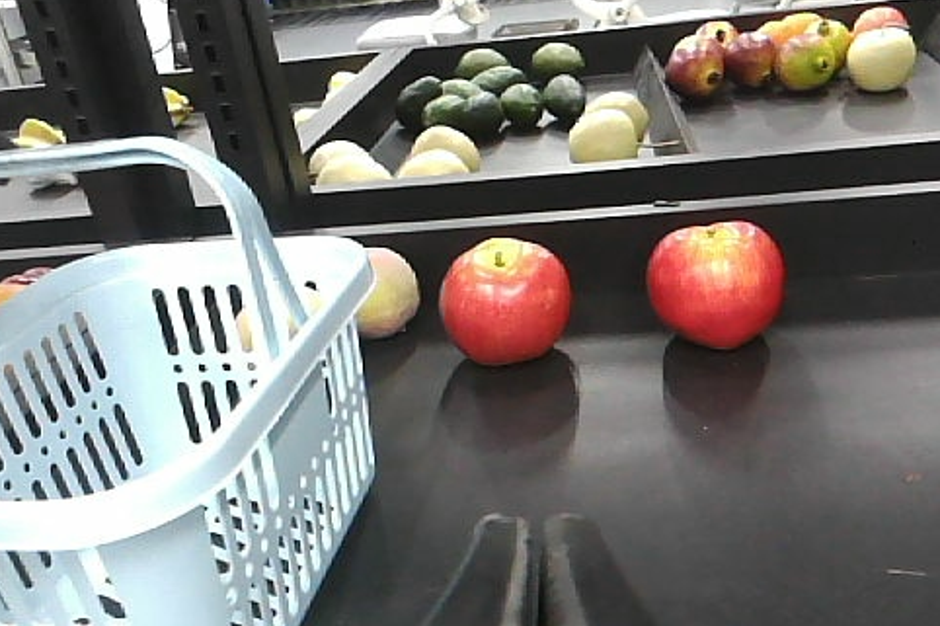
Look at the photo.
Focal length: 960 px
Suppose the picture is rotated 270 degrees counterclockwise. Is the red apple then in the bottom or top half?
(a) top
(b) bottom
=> b
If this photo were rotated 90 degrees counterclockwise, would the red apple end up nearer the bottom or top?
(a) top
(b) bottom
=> a
